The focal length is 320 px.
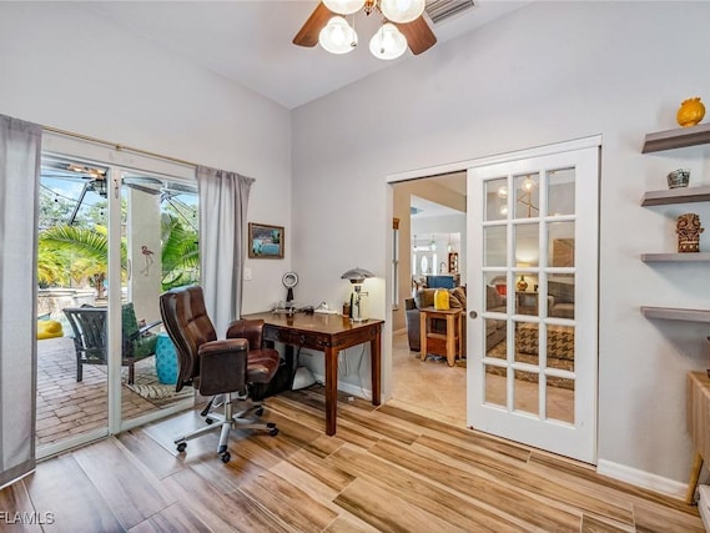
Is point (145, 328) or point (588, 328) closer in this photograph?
point (588, 328)

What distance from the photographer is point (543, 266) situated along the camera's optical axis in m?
2.18

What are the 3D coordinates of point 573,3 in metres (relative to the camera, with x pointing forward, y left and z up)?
(2.05, -1.45, 1.74)

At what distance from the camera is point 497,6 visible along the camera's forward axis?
2.26 metres

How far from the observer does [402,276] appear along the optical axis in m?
6.23

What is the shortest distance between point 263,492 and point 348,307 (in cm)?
165

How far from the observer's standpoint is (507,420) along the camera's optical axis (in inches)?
92.6

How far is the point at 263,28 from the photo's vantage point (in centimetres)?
253

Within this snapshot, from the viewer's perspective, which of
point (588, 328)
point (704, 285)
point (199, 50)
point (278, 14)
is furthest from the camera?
point (199, 50)

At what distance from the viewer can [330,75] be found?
3.13 m

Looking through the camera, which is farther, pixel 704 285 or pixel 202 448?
pixel 202 448

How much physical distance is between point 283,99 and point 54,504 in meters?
3.74

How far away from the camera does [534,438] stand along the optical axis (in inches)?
87.9

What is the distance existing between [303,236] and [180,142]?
146 centimetres

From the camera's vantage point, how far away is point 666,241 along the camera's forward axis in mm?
1760

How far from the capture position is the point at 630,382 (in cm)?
187

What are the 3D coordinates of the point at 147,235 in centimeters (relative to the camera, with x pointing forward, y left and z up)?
(281, 177, 27)

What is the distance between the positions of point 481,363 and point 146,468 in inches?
95.2

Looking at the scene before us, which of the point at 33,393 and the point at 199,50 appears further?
the point at 199,50

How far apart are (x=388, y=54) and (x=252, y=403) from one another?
3.03 m

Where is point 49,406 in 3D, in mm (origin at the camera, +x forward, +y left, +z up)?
(2418, 2226, -1021)

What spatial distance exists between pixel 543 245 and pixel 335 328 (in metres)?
1.69

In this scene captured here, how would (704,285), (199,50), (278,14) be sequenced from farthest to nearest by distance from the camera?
(199,50)
(278,14)
(704,285)
